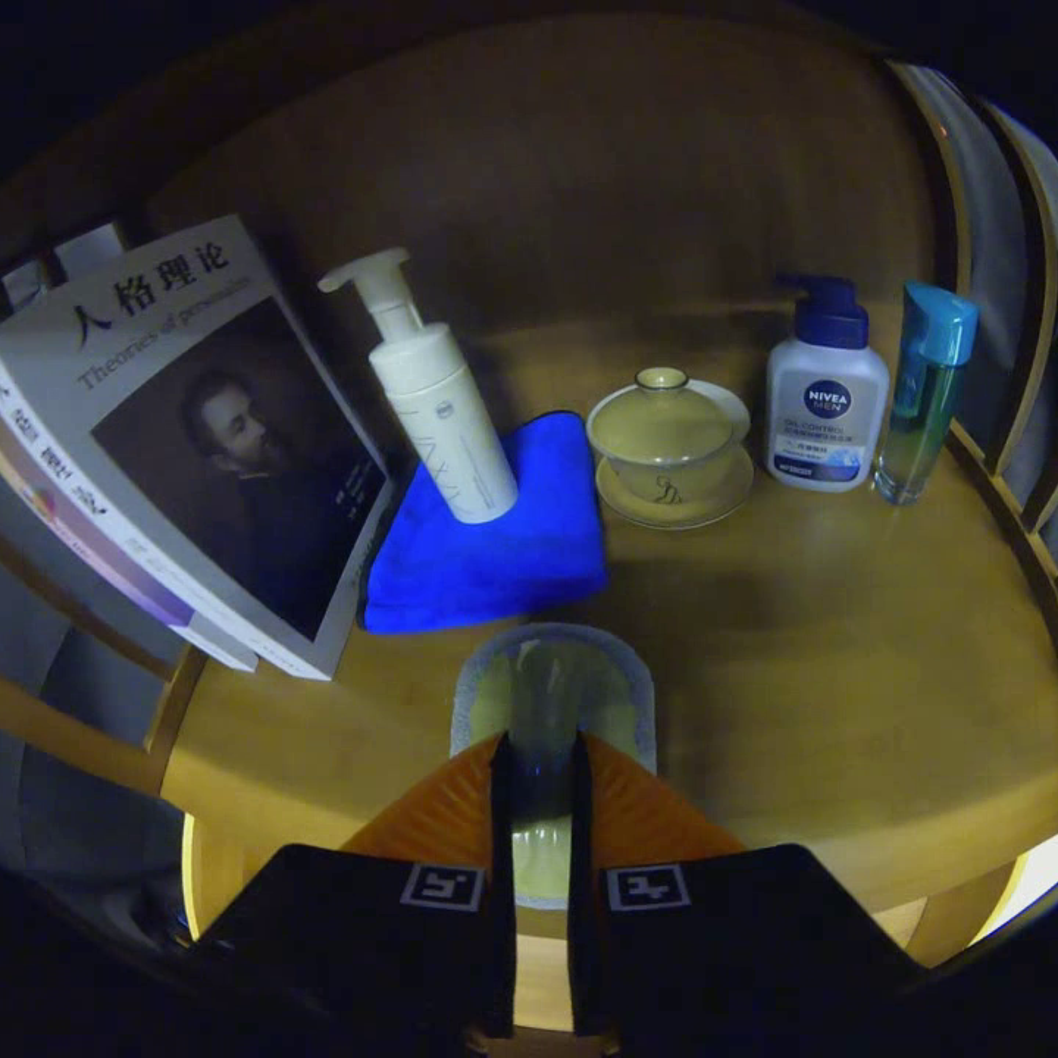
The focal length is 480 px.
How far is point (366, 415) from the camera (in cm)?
31.2
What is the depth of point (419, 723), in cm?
21.8
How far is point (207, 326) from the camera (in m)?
0.164
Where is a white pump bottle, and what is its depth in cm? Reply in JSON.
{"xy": [432, 394], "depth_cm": 22.0}
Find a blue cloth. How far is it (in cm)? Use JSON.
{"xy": [459, 575], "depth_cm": 25.2}
